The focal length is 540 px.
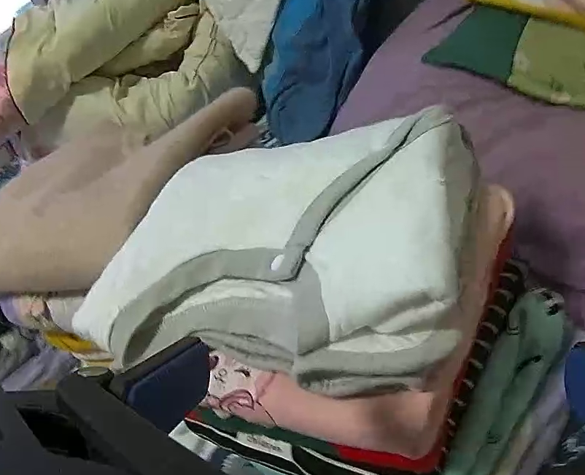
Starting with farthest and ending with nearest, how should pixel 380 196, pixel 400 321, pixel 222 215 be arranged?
pixel 222 215 > pixel 380 196 > pixel 400 321

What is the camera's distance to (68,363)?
1.845 ft

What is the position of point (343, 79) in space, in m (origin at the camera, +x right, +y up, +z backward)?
(0.057, 0.187, -0.629)

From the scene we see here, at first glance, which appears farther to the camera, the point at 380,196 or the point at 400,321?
the point at 380,196

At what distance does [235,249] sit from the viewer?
0.26 metres

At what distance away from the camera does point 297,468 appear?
0.26 metres

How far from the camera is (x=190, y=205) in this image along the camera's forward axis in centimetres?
30.0

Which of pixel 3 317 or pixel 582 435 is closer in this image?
pixel 582 435

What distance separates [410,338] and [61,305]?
0.29 m

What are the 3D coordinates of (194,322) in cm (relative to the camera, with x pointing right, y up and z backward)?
(-4.6, -3.9, -24.9)

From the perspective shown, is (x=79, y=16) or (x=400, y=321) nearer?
(x=400, y=321)

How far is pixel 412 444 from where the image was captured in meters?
0.20

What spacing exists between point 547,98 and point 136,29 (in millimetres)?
642

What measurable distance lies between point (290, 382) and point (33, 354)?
1.486 feet

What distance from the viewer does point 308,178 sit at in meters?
0.26

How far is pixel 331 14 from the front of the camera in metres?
0.60

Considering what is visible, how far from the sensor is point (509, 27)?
0.45m

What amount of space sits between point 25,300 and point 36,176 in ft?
0.38

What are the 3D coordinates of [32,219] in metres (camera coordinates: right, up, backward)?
(-0.198, 0.012, -0.380)

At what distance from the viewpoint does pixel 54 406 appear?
0.09 metres

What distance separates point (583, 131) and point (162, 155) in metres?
0.32

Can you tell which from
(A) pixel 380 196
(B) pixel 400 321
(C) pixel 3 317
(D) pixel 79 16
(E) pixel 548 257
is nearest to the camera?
(B) pixel 400 321

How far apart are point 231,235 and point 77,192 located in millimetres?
188
